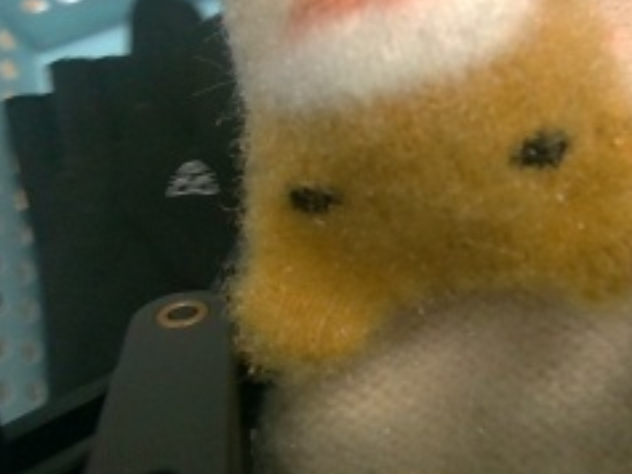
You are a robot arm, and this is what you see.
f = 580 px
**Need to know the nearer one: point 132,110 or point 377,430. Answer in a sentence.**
Of point 132,110 and point 377,430, the one in front from the camera's view is point 377,430.

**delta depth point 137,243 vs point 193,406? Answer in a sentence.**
Subtracting the depth of point 193,406 from that of point 137,243 gives 145 mm.

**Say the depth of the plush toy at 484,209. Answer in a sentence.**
The plush toy at 484,209 is at a depth of 57 mm.

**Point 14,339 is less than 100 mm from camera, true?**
no

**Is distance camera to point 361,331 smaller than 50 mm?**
no

